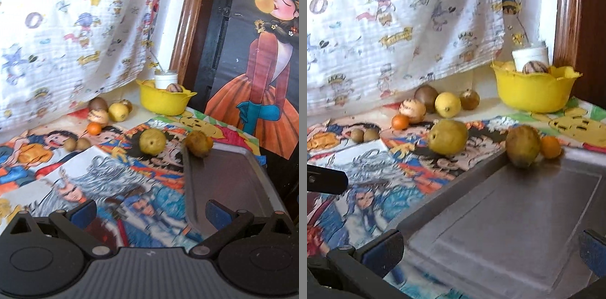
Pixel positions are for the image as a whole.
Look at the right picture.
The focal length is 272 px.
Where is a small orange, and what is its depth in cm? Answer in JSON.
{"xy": [550, 147], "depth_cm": 38.5}
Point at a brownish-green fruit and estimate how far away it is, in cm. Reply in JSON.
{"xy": [523, 145], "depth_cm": 36.2}
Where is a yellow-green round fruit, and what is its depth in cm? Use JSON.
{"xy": [448, 136], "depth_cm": 37.2}
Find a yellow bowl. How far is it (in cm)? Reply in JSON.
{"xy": [535, 91], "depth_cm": 54.3}
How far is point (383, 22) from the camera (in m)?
0.43
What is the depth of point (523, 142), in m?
0.36
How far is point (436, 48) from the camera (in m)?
0.55
